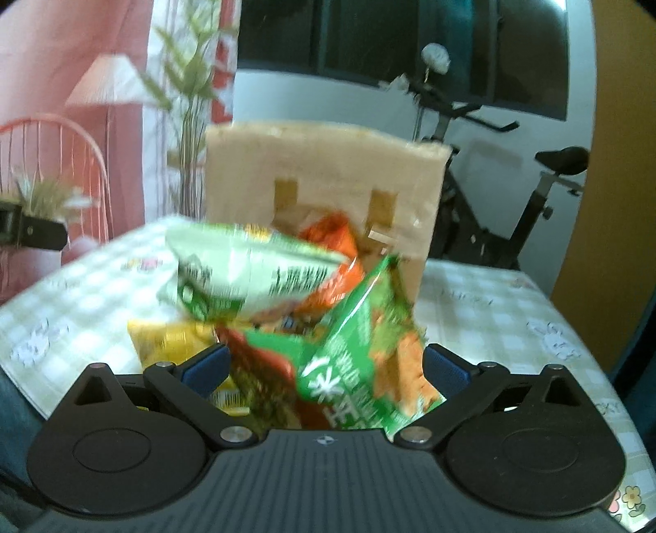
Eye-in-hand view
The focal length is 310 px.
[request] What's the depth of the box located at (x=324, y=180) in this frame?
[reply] About 13 in
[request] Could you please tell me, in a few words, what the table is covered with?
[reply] A checked tablecloth
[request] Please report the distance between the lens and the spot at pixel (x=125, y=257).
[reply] About 19 in
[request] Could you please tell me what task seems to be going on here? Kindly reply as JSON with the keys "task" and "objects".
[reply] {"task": "handling snack packets, perhaps packing or unpacking them", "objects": ["snack packets", "cardboard box"]}
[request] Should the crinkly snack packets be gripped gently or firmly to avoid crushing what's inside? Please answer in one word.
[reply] Gently
